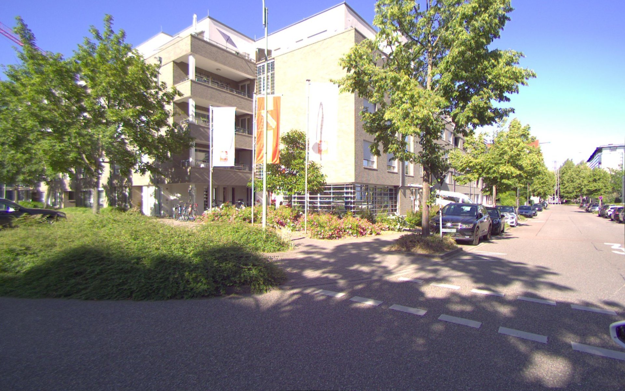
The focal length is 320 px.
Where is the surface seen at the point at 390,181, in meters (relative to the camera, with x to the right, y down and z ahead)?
(6.06, -1.27, 25.83)

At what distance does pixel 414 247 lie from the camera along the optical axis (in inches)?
387

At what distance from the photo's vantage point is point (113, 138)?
17.2 metres

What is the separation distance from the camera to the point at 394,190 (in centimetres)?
2768

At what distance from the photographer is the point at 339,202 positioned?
72.6 ft

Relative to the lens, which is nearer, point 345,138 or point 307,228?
point 307,228

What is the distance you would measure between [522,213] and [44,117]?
3982 centimetres

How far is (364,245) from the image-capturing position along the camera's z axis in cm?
1025

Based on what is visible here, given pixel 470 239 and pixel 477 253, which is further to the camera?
pixel 470 239

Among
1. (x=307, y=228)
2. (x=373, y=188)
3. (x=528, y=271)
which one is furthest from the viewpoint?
(x=373, y=188)

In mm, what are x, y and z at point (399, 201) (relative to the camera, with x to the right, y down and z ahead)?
(7318, 342, 27693)

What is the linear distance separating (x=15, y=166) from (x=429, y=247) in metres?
34.2

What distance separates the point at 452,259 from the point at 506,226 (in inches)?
619

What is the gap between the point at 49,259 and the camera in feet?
18.6

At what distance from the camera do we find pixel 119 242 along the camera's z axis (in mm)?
6115

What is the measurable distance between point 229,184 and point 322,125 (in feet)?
54.0

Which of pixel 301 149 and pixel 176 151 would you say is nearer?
pixel 301 149

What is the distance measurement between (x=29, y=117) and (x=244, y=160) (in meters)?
14.7

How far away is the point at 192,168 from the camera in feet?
72.7

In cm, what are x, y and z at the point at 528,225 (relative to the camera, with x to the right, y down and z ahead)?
(1472, 185, 2209)

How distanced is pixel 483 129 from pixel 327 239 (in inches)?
704

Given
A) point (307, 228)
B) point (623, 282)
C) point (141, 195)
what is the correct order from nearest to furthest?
point (623, 282) → point (307, 228) → point (141, 195)

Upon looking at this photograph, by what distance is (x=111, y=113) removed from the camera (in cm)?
1458
